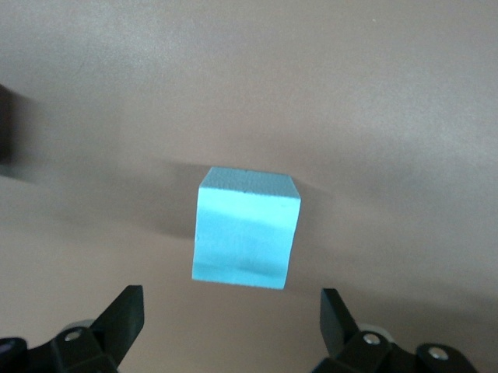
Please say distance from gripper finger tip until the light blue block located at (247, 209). The fingertips are 5.3 cm from the light blue block located at (247, 209).
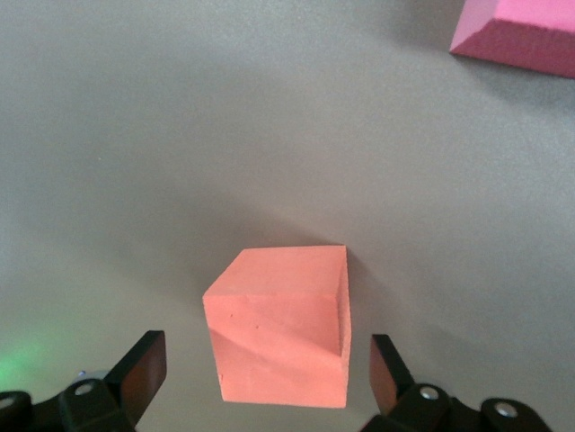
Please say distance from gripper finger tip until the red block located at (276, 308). The fingertips are 2.8 cm from the red block located at (276, 308).
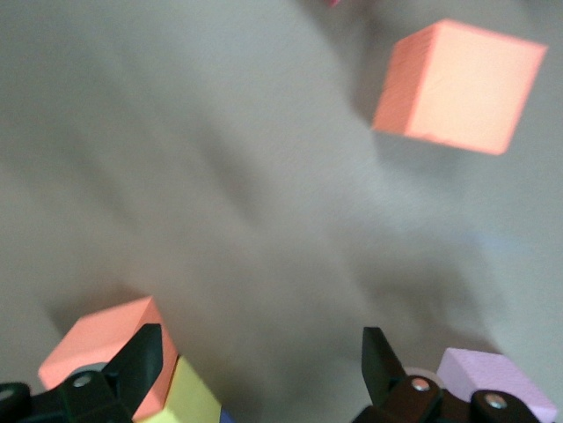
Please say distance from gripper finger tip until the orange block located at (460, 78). The fingertips are 17.4 cm from the orange block located at (460, 78).
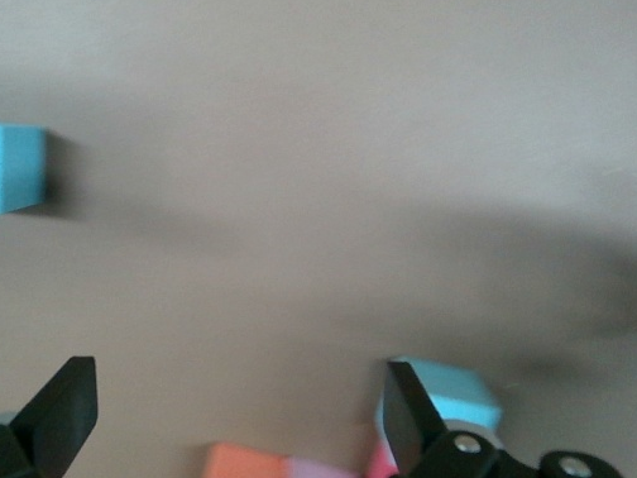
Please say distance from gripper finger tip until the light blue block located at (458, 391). The fingertips are 25.9 cm from the light blue block located at (458, 391).
